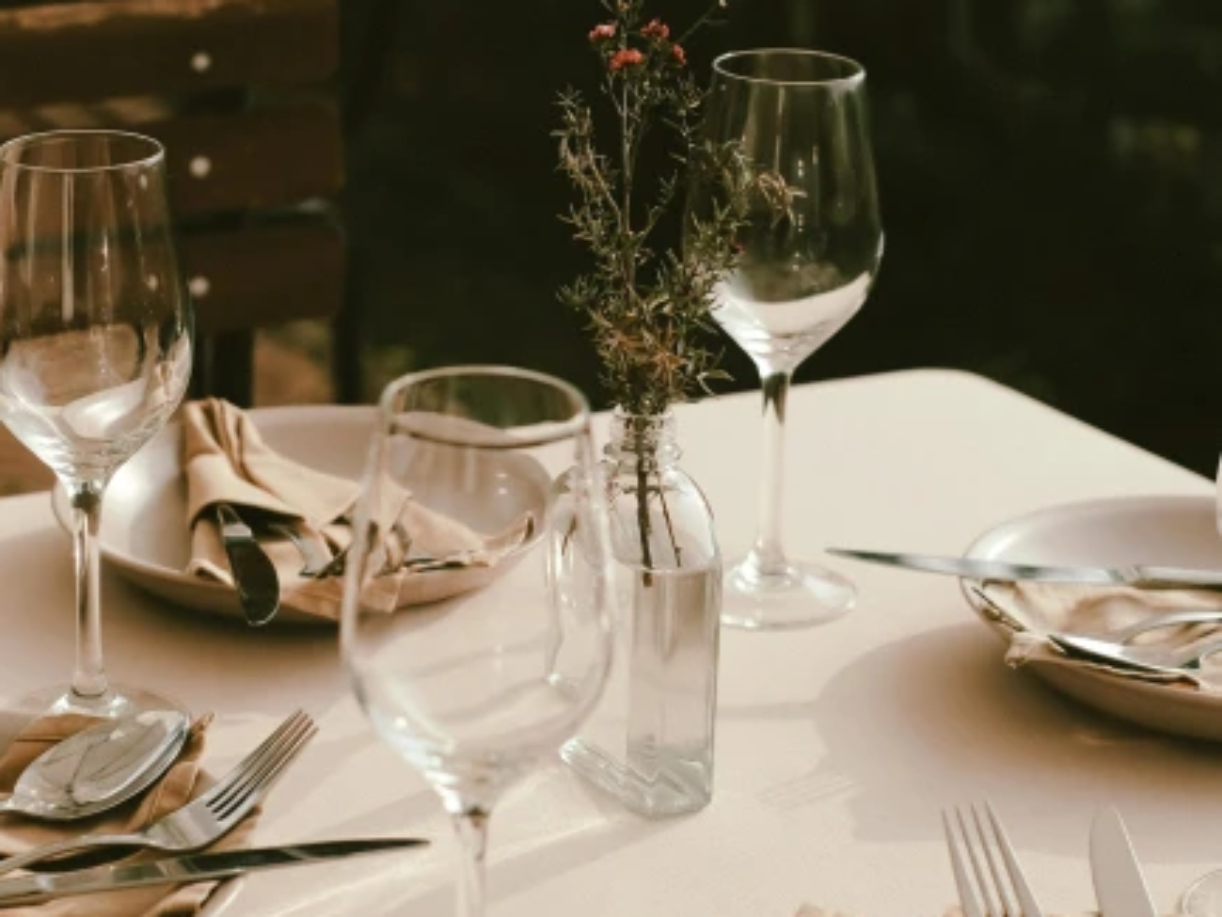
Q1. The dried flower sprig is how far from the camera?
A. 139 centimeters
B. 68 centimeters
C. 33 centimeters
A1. A. 139 centimeters

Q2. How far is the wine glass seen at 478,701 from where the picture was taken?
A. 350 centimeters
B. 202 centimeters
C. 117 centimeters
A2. C. 117 centimeters

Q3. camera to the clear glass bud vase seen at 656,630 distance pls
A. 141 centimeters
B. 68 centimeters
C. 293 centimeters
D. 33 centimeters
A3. A. 141 centimeters

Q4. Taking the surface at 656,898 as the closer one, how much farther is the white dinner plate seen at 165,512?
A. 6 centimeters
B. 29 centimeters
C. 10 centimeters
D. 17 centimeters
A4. B. 29 centimeters

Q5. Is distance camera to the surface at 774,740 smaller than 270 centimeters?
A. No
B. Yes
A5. B. Yes

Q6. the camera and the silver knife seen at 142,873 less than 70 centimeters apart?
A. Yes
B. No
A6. B. No

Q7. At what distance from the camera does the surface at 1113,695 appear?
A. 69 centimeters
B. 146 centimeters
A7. B. 146 centimeters

